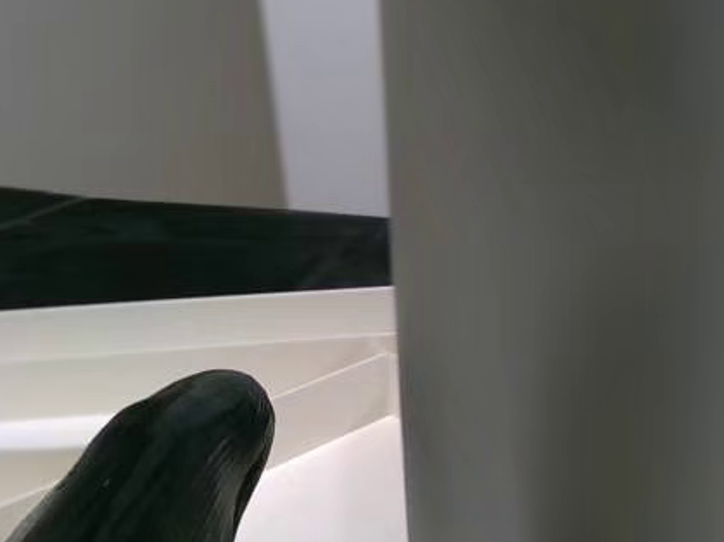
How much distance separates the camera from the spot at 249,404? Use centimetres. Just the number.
8.9
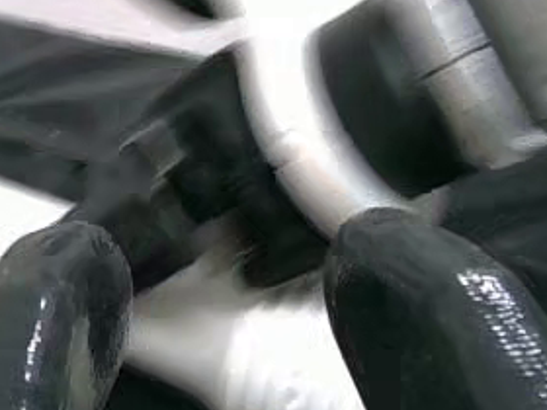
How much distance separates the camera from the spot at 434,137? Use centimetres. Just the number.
15.4
